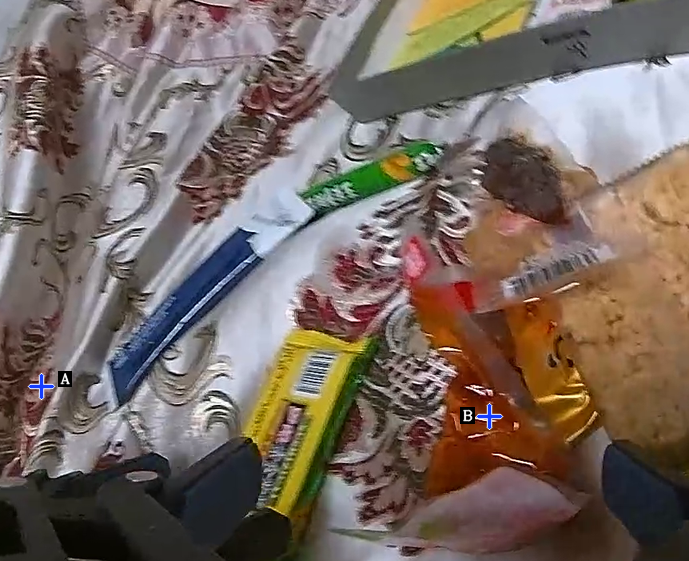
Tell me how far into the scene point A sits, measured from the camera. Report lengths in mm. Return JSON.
{"estimate_mm": 407}
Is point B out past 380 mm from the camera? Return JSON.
{"estimate": false}
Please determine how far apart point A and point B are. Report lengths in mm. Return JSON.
{"estimate_mm": 361}
